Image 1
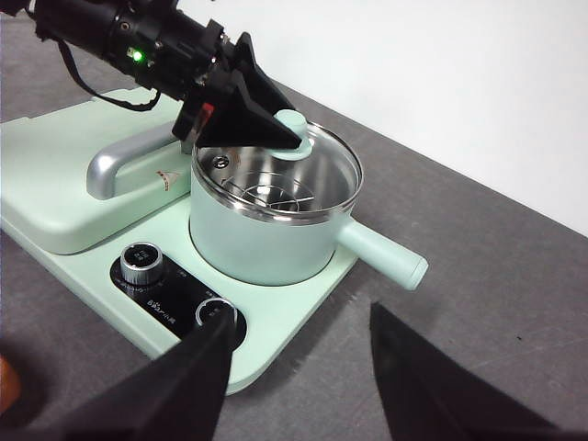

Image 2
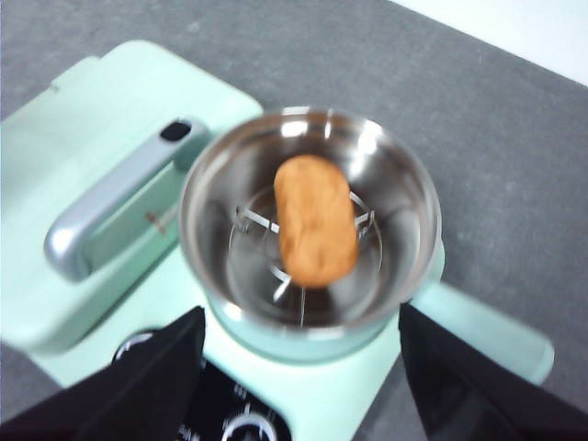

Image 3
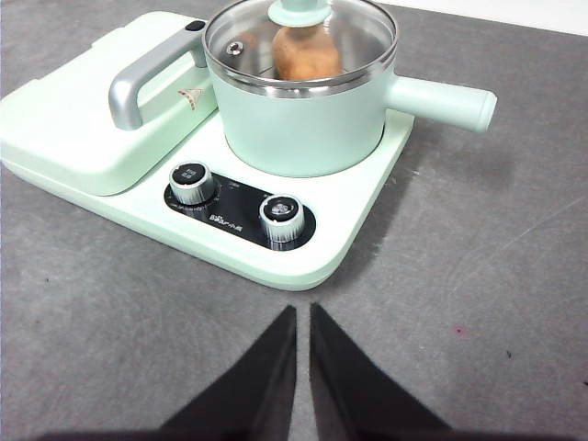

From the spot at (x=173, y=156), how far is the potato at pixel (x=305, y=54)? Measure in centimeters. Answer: My estimate is 14.9 centimetres.
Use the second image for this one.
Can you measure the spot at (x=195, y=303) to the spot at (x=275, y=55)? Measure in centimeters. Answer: Straight line: 33.7 centimetres.
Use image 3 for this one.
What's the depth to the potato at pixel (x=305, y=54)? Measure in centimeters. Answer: Depth: 33.5 centimetres.
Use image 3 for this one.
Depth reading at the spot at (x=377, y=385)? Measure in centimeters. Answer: It's about 7.8 centimetres away.
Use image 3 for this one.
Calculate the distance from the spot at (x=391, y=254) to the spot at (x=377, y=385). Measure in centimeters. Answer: Somewhere around 29.6 centimetres.
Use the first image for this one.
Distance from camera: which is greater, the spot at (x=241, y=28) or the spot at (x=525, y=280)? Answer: That's the spot at (x=241, y=28).
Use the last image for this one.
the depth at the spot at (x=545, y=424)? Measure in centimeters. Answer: Roughly 27.4 centimetres from the viewpoint.
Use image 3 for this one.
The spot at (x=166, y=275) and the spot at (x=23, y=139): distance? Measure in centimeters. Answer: Around 16.7 centimetres, point to point.
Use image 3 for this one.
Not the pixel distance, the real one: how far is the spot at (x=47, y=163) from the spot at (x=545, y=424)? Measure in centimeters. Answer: Estimated: 42.1 centimetres.
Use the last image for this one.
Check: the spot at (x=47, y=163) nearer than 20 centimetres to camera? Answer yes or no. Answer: No.
